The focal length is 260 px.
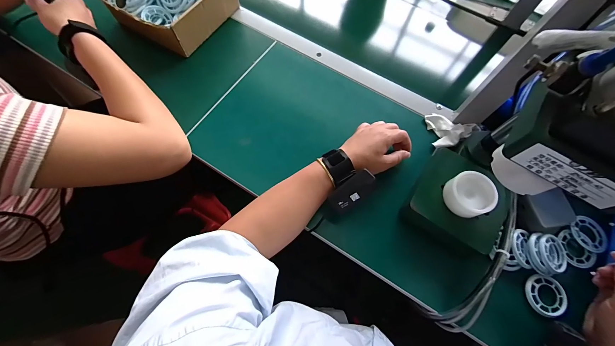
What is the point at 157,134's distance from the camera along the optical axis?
373mm

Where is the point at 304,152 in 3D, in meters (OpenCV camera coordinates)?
(-0.005, -0.037, 0.481)

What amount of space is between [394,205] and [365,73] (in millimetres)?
277

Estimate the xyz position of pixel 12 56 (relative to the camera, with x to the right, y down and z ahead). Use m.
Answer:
(-0.868, -0.344, 0.772)

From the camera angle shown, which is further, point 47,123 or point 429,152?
point 429,152

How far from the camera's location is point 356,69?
1.781 feet

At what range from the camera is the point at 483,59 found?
2.259 ft

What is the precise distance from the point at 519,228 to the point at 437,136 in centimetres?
19.7

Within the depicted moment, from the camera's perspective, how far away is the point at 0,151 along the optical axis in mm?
276

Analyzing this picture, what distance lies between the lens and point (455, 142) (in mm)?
464

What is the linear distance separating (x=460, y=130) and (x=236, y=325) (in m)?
0.46

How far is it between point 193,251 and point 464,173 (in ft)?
1.25

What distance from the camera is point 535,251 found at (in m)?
0.40

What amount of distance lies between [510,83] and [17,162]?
2.042 ft

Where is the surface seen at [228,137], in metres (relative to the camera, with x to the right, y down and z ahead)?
(-0.142, -0.065, 0.472)

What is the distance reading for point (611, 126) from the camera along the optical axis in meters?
0.18

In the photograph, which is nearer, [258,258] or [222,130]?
[258,258]

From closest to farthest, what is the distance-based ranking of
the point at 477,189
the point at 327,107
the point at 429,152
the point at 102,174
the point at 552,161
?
the point at 552,161 → the point at 102,174 → the point at 477,189 → the point at 429,152 → the point at 327,107

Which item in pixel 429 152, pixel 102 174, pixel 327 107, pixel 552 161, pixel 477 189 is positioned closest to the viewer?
pixel 552 161

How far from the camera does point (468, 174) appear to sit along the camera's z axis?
14.99 inches

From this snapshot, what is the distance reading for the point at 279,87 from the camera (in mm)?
527

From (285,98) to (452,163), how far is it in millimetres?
324
